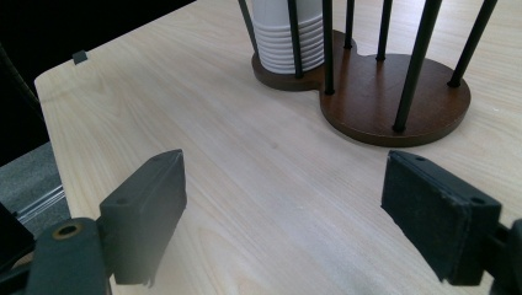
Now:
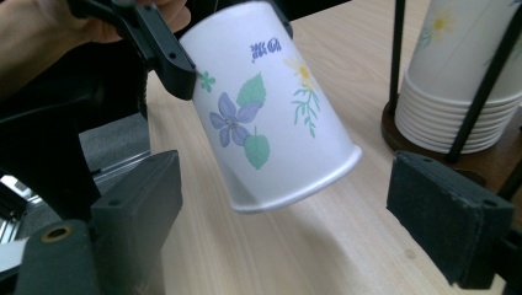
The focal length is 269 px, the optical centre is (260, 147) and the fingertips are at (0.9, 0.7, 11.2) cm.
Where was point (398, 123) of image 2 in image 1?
[261, 61]
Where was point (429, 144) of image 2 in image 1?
[281, 69]
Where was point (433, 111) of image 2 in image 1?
[273, 39]
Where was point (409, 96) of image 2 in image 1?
[257, 33]
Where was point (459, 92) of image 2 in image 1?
[281, 18]
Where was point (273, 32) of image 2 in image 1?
out of view
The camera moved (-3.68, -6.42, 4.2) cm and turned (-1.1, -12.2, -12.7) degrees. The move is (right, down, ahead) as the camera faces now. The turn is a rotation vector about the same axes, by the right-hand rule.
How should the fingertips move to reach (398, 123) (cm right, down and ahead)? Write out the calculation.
Same point in image 1: (261, 61)
Lens distortion: small
With the camera's turn undone = (261, 61) rotated by (1.1, 12.2, 12.7) degrees = (339, 61)
Parallax in y = 61 − 123 = -62 px
Pixels from centre = 61 − 147 = -86 px
Depth = (focal length × move down − pixels from centre × move ahead) / parallax = (269 × (-6.42) − (-86) × 4.2) / (-62) = (-1726.98 − (-361.2)) / (-62) = -1365.78 / (-62) = 22.0 cm
Right of the camera = (x − centre x) × depth / focal length = (398 − 260) × 22.0 / 269 = 11.3 cm
Down from the camera = (y − centre y) × depth / focal length = (123 − 147) × 22.0 / 269 = -2.0 cm
From the fingertips = (right, down, depth) − fingertips = (11.3, -2.0, 22.0) − (0.9, 0.7, 11.2) = (10.4, -2.7, 10.8) cm
Between the fingers? no
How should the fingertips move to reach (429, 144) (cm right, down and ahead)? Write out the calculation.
Same point in image 1: (281, 69)
Lens distortion: small
With the camera's turn undone = (281, 69) rotated by (1.1, 12.2, 12.7) degrees = (359, 73)
Parallax in y = 73 − 144 = -71 px
Pixels from centre = 73 − 147 = -74 px
Depth = (focal length × move down − pixels from centre × move ahead) / parallax = (269 × (-6.42) − (-74) × 4.2) / (-71) = (-1726.98 − (-310.8)) / (-71) = -1416.18 / (-71) = 19.9 cm
Right of the camera = (x − centre x) × depth / focal length = (429 − 260) × 19.9 / 269 = 12.5 cm
Down from the camera = (y − centre y) × depth / focal length = (144 − 147) × 19.9 / 269 = -0.2 cm
From the fingertips = (right, down, depth) − fingertips = (12.5, -0.2, 19.9) − (0.9, 0.7, 11.2) = (11.6, -0.9, 8.7) cm
Between the fingers? no
